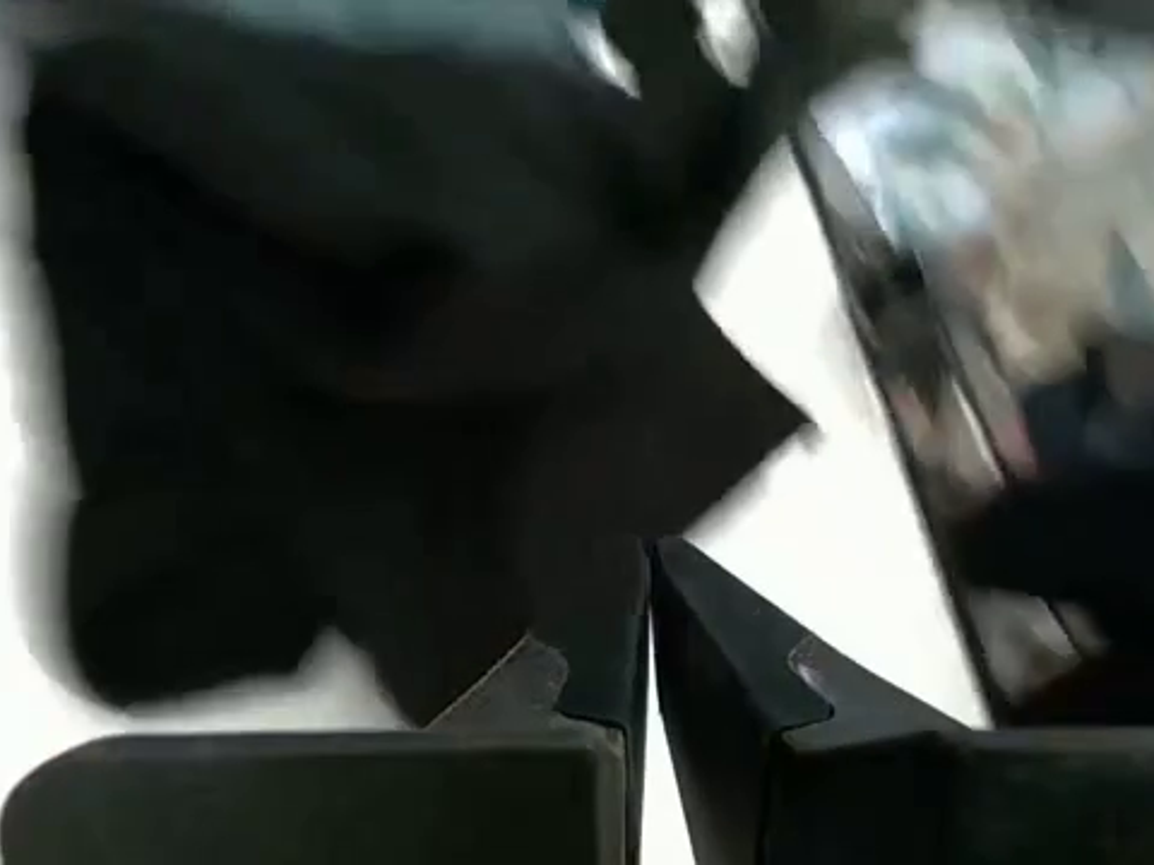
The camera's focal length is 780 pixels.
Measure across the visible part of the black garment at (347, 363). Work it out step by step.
Actual span ~ 27.4 cm
Opposite edges: (58, 350), (766, 384)
Span in the image = sqrt((766 - 58)**2 + (384 - 350)**2) = 709 px
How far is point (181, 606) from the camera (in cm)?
21.4
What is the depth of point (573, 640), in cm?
7.4
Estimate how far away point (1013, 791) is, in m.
0.035
